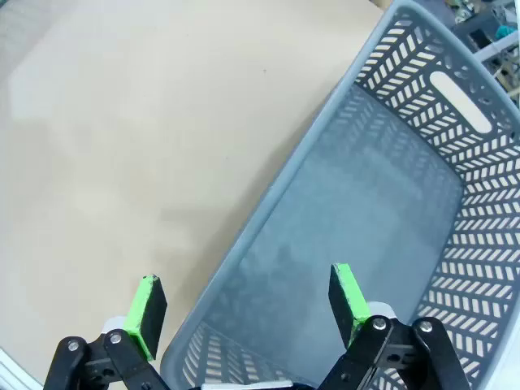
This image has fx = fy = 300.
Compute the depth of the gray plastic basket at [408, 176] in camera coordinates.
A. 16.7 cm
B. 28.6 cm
B.
